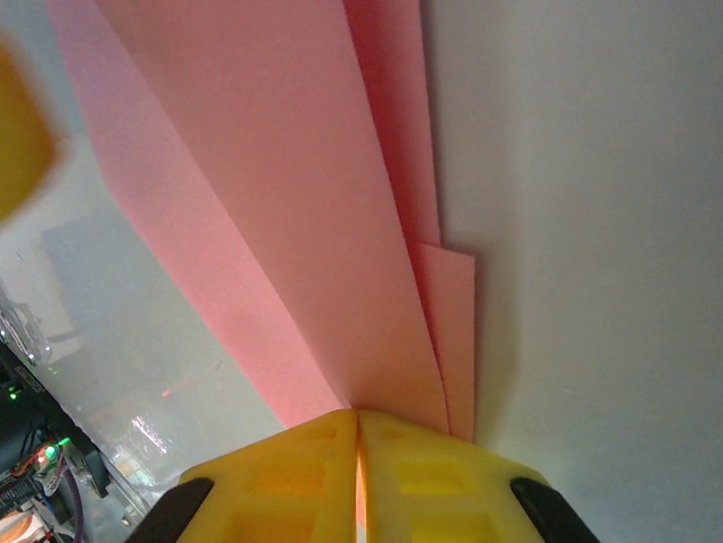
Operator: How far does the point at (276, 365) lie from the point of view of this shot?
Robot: 10.4 centimeters
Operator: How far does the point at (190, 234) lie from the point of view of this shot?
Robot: 10.3 centimeters
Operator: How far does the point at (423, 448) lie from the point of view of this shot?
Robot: 7.3 centimeters
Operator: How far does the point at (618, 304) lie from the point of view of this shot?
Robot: 5.0 centimeters
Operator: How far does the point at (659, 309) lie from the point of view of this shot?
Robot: 4.8 centimeters
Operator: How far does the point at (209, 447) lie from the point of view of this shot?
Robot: 16.3 centimeters
